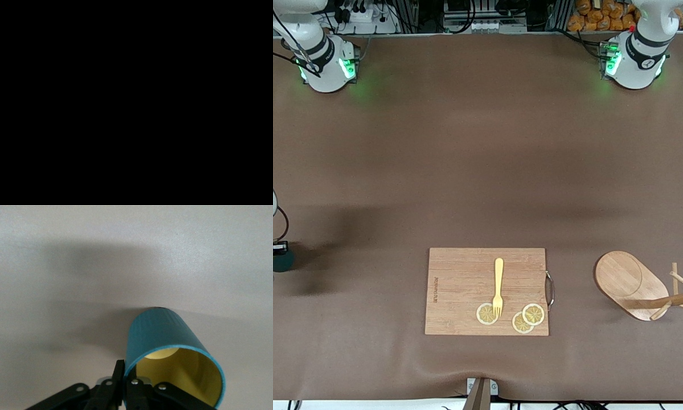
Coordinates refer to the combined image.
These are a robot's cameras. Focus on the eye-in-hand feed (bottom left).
1. The teal cup located at (164, 337) vs the spot at (243, 379): is the first one farther from the camera? (yes/no)
No
2. What's the distance to the spot at (147, 359) from the camera position in centimeters? Reply in plain English.
Looks like 21.7cm.
3. What's the distance from my viewpoint to the spot at (110, 333) in centimeters? Reply in plain English.
About 21.3cm from the camera.
4. At what distance from the camera does the spot at (194, 269) appear in centimeters? Reply in plain English.
The spot at (194, 269) sits about 18.7cm away.
5. Distance of the teal cup located at (164, 337) relative to the spot at (194, 269) in centimeters? Reply in plain English.
9.8cm or so.
6. Give me the range from the camera to the spot at (213, 392). Use centimeters. Reply in plain English.
Roughly 13.8cm.
